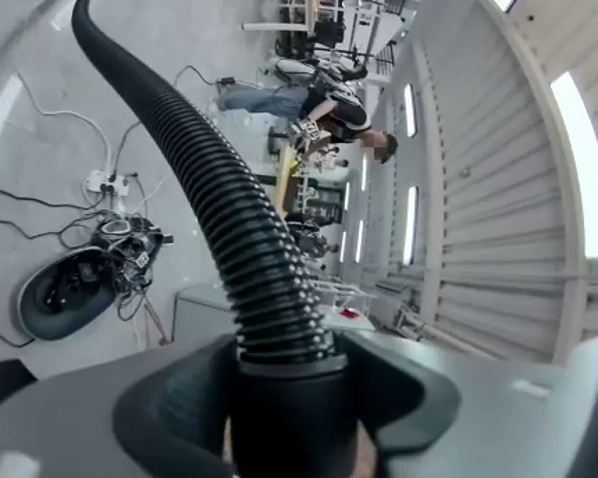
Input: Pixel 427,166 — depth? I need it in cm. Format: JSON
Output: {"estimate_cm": 290.1}
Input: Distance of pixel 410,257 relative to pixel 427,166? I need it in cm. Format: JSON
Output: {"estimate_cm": 143.3}
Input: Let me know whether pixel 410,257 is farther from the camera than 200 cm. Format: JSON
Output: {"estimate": true}
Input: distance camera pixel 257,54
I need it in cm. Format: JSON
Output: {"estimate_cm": 215.0}
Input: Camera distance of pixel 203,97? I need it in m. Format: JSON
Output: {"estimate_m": 1.322}
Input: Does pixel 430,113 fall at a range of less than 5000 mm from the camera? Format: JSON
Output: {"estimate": true}
